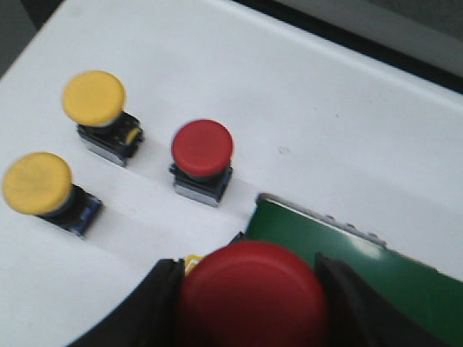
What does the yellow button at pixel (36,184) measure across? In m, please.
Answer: 0.038
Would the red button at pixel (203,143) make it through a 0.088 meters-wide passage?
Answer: Yes
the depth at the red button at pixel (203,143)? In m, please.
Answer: 0.260
